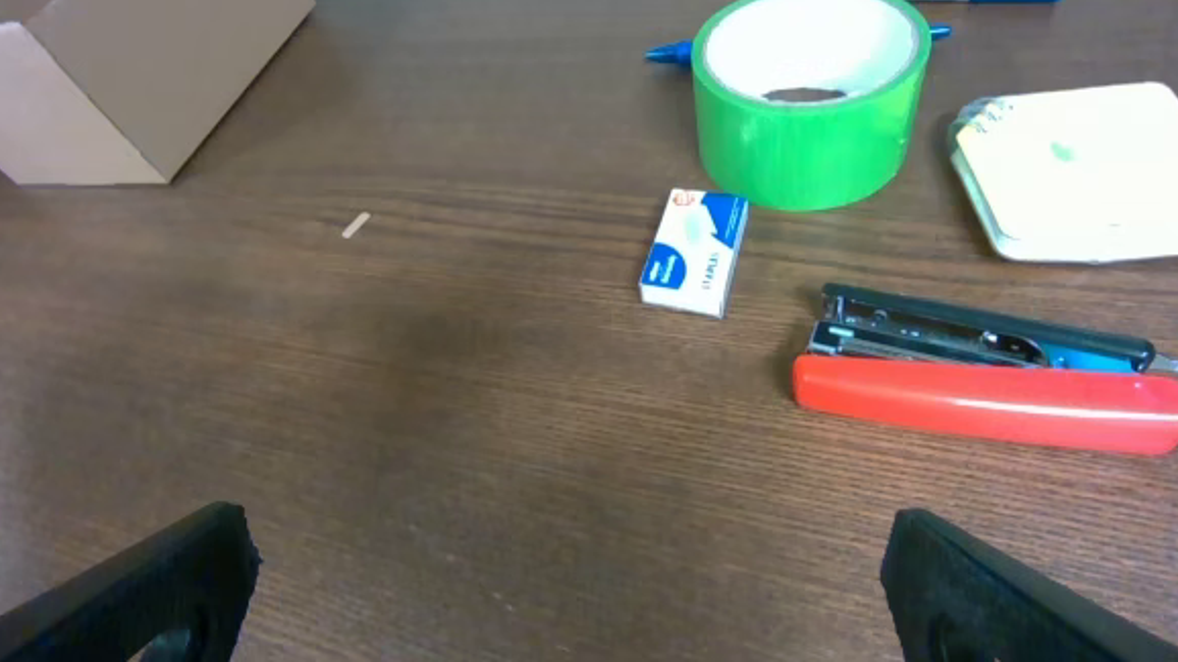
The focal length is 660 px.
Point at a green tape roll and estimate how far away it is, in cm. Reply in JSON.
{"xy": [806, 155], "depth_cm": 25.2}
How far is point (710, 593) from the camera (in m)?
0.192
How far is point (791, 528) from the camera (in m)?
0.199
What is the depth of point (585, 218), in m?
0.298
